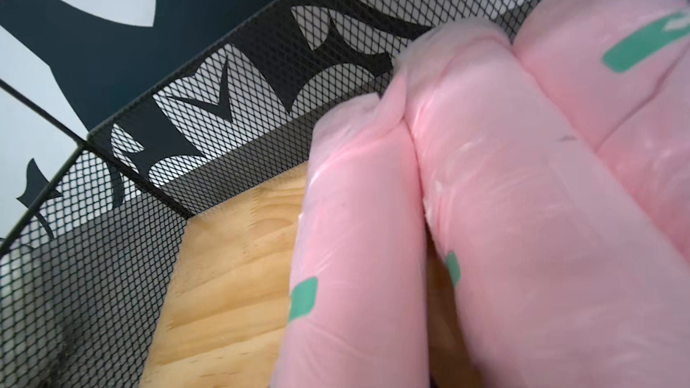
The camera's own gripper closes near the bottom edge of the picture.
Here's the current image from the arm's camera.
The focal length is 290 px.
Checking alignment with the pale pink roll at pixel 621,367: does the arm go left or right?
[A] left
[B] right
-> [B]
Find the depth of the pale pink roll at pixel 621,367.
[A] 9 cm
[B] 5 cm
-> [B]
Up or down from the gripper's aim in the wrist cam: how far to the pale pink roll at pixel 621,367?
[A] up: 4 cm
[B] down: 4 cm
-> [A]
